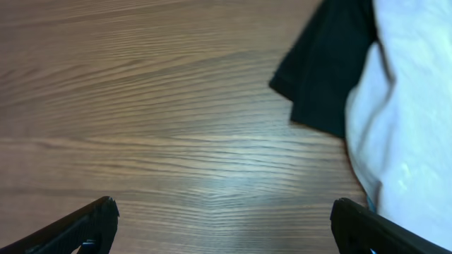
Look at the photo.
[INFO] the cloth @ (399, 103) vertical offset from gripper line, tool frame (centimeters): up 0.2
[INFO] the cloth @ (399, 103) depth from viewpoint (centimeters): 21.2
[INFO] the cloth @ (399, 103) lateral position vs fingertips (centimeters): right 16.3
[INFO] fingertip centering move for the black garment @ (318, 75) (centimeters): right 11.3 and up 1.2
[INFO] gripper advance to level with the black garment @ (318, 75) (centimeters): 20.8
